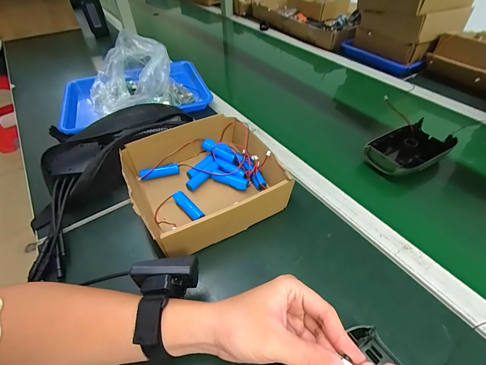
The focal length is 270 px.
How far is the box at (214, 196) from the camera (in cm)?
43.5
